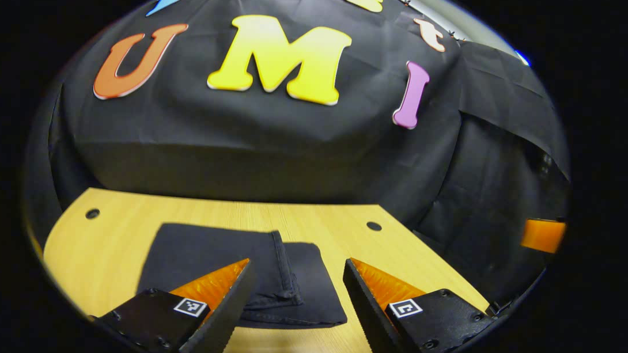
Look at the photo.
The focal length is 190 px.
[INFO] far object pixel [228, 259] vs pixel [297, 98]: pixel [297, 98]
[INFO] estimated depth of pixel [241, 98]: 39.8 cm
[INFO] pixel [415, 69] depth from viewpoint: 49.4 cm
[INFO] camera range to pixel [374, 59]: 47.1 cm
[INFO] depth to pixel [388, 152]: 62.2 cm
[INFO] pixel [337, 144] depth from viewpoint: 53.7 cm
